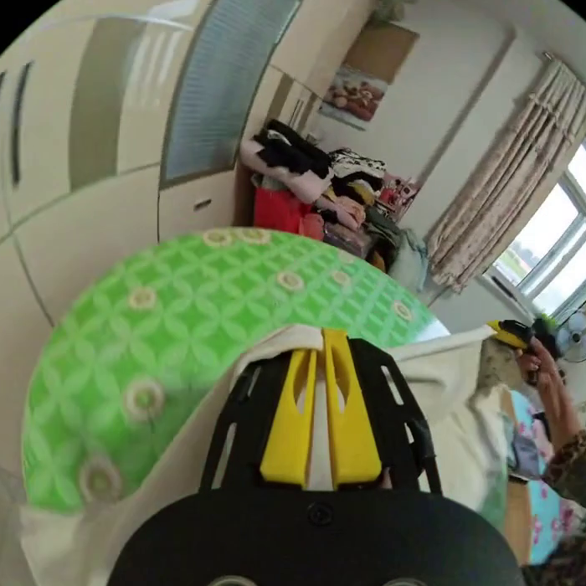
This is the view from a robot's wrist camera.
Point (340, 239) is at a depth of 179 centimeters.
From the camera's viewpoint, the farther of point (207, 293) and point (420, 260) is point (420, 260).
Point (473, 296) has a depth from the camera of 220 centimeters.
